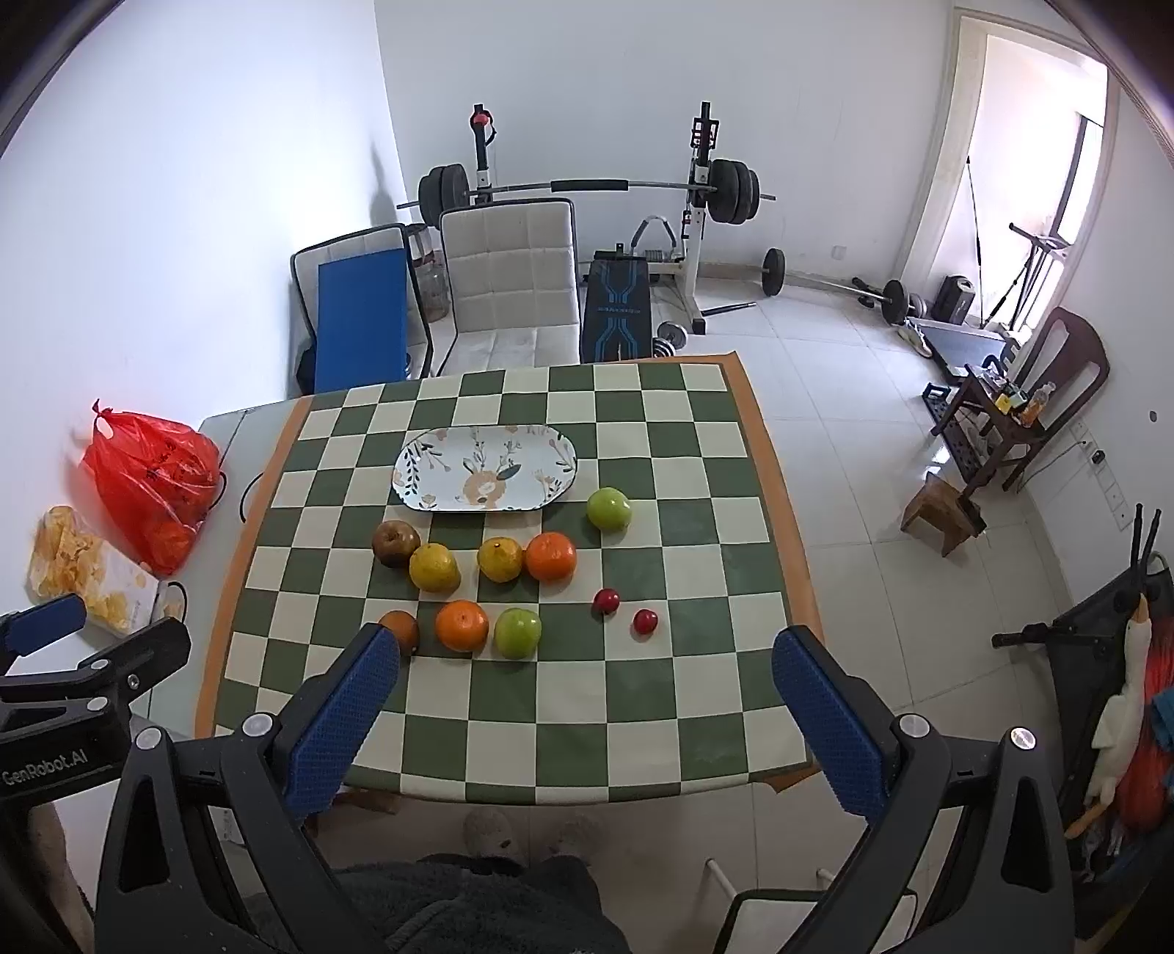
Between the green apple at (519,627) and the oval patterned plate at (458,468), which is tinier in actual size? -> The green apple.
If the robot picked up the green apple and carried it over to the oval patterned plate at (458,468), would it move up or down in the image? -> Up.
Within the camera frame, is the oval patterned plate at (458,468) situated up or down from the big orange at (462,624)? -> Up.
